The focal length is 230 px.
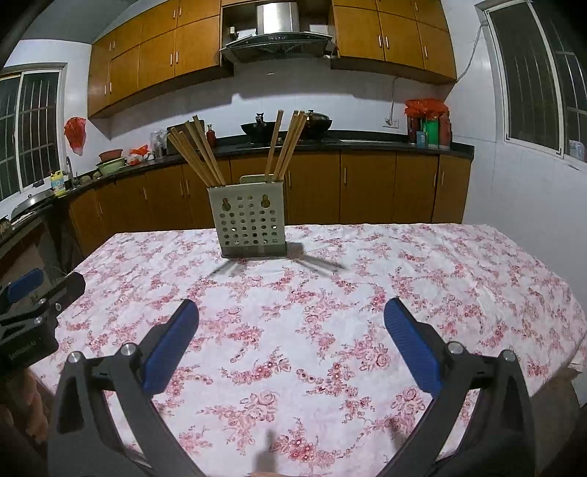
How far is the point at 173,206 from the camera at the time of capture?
5.181ft

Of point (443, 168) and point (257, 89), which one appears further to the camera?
point (257, 89)

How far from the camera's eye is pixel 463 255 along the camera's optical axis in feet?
1.261

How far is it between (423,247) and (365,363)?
1.053ft

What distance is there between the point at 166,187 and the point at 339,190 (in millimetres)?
1295

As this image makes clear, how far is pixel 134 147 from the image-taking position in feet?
6.112

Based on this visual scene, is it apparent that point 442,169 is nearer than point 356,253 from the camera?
No

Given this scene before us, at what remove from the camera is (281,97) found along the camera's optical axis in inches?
67.20

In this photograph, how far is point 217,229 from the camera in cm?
39.8

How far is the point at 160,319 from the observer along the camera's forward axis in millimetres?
271

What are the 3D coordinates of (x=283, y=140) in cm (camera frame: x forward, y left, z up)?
(156.2, 6.7, 73.4)

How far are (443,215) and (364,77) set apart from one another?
4.588ft

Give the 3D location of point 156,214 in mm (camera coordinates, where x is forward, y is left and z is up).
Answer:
(1612, 1121, 205)

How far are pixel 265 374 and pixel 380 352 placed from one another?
13.1 centimetres

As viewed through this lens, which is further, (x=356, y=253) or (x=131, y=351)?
(x=356, y=253)

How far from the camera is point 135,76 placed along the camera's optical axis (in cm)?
123.2

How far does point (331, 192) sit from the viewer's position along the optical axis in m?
1.525

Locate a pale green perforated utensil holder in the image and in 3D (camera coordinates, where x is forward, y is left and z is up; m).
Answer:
(248, 226), at (0.396, 0.078, 0.023)
